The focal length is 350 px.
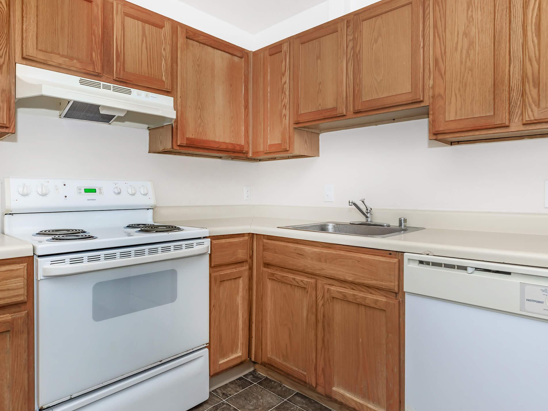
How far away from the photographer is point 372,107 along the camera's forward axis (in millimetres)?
1872

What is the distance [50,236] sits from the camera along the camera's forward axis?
1.49 metres

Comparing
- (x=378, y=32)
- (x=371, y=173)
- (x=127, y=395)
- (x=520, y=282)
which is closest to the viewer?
(x=520, y=282)

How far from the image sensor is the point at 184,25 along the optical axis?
6.79 ft

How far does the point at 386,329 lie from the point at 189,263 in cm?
97

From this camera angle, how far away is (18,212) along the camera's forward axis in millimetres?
1628

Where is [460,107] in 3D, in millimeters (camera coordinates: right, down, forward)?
(852, -448, 1593)

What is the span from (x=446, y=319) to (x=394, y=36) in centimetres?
138

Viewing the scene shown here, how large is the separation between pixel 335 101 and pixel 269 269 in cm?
105

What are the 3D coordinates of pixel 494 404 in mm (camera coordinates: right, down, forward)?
(771, 697, 1232)

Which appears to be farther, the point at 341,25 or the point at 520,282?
the point at 341,25

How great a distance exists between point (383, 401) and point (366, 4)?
228 cm

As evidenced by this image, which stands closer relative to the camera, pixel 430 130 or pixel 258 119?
pixel 430 130

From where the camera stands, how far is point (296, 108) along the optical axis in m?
2.22

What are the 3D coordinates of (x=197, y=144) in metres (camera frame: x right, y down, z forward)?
(-0.48, -0.39, 2.16)

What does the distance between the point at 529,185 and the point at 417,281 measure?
30.8 inches

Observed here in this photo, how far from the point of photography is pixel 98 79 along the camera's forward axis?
1739 mm

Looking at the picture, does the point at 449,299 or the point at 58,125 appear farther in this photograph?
the point at 58,125

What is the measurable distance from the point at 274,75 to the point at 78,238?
1612 mm

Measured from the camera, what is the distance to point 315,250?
1.76 metres

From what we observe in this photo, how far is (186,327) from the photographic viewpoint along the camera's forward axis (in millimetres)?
1731

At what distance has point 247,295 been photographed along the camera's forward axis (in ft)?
6.82

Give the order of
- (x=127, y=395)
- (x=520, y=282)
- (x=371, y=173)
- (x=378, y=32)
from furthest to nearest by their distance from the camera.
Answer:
(x=371, y=173) > (x=378, y=32) > (x=127, y=395) > (x=520, y=282)
